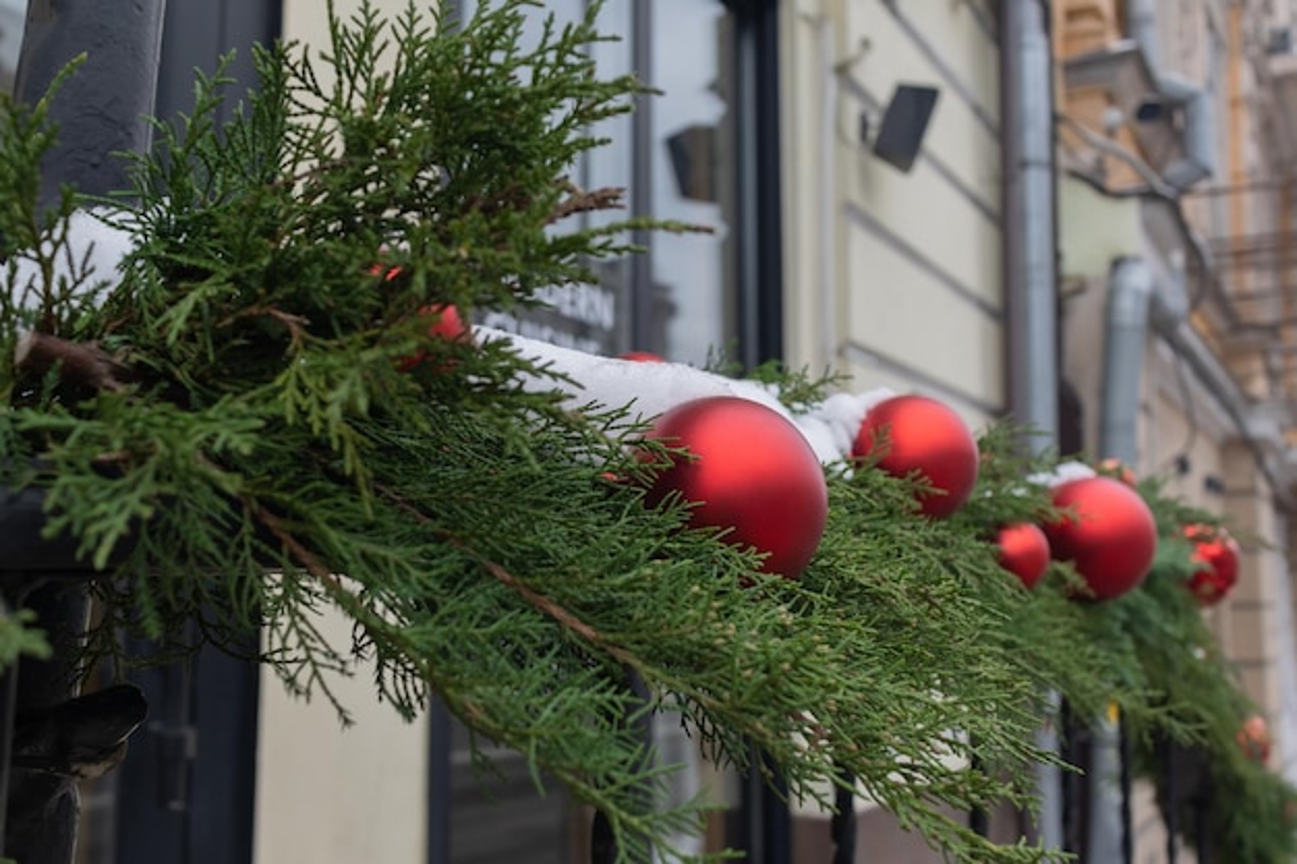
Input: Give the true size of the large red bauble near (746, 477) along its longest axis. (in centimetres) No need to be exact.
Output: Somewhere around 11cm.
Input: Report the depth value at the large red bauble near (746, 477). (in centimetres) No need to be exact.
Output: The large red bauble near (746, 477) sits about 107cm away.
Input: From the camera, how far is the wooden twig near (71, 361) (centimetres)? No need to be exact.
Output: Roughly 90cm.
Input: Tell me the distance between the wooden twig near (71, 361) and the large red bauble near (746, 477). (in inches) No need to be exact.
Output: roughly 14in
